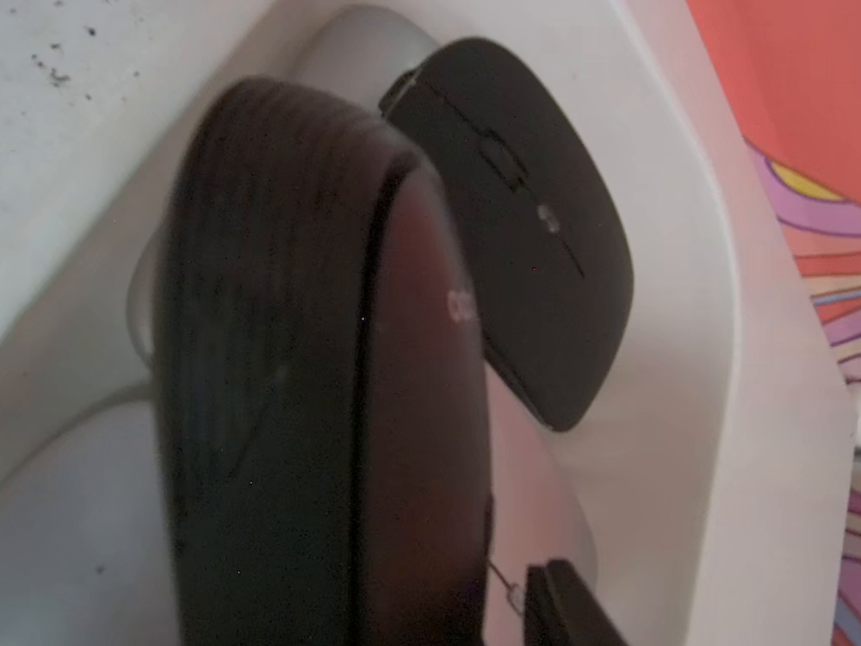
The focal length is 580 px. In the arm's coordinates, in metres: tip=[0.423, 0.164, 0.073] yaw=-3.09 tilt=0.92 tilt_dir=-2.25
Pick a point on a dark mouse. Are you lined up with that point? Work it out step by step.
Dark mouse: pixel (543, 239)
Where the gripper would land if lowered vertically: (255, 522)
Offset right in the image ≈ 0.048 m
Offset up in the image ≈ 0.065 m
Image right, in the arm's axes = (cos(yaw), sin(yaw)) = (cos(-3.09), sin(-3.09)) = (-0.999, -0.052)
Image up, in the arm's axes = (-sin(yaw), cos(yaw)) = (0.052, -0.999)
Move = offset right * image right + offset up * image up = 0.048 * (-0.999, -0.052) + 0.065 * (0.052, -0.999) = (-0.045, -0.067) m
New position = tip + move = (0.423, 0.164) + (-0.045, -0.067) = (0.378, 0.097) m
Distance to move = sqrt((-0.045)^2 + (-0.067)^2) = 0.081 m
Lined up (within 0.02 m)? 0.081 >= 0.02, so no
